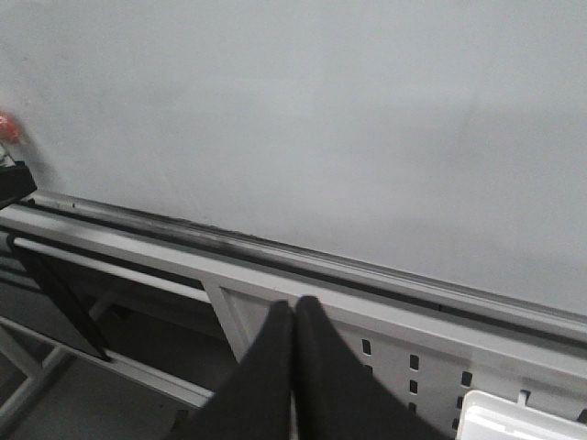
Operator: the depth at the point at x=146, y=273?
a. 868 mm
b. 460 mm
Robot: b.
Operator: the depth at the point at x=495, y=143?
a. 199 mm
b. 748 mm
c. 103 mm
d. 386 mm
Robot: a.
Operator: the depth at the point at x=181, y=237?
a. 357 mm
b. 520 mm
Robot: a.
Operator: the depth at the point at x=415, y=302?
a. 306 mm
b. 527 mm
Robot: a.
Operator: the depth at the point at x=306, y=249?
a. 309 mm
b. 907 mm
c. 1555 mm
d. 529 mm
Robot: a.
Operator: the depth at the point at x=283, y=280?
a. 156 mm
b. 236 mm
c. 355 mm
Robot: c.
